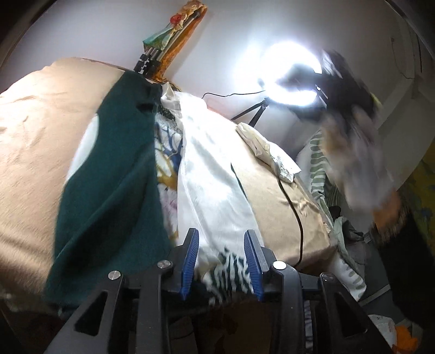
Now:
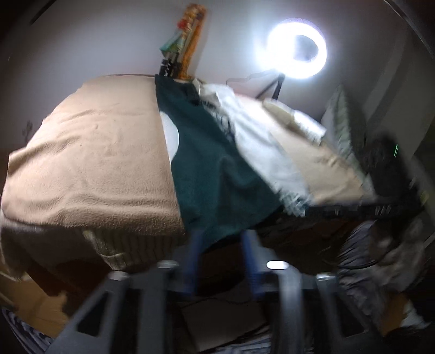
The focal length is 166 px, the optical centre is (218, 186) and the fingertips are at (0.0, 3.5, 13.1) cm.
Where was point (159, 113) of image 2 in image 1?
[94, 114]
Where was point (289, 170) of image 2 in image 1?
[242, 221]
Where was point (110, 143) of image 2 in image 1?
[24, 146]
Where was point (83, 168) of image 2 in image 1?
out of view
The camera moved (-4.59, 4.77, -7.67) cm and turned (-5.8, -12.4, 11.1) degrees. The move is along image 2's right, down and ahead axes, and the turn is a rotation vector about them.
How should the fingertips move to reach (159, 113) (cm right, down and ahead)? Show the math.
Match in image 1: (94, 114)
Lens distortion: too large to triangulate
Estimated depth ~ 29.3 cm
Right of the camera ~ -11.7 cm
Down from the camera ~ -14.6 cm
From the fingertips = (right, down, depth) - fingertips = (-11.7, -14.6, 29.3) - (0.0, 3.5, 13.1) = (-11.7, -18.1, 16.2) cm
Between the fingers? no
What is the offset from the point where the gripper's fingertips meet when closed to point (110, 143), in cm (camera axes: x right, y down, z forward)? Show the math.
Match in image 1: (24, 146)
Lens distortion: too large to triangulate
Estimated depth ~ 20.0 cm
Right of the camera ~ -15.8 cm
Down from the camera ~ -6.3 cm
From the fingertips = (right, down, depth) - fingertips = (-15.8, -6.3, 20.0) - (0.0, 3.5, 13.1) = (-15.8, -9.8, 6.9) cm
Between the fingers? no
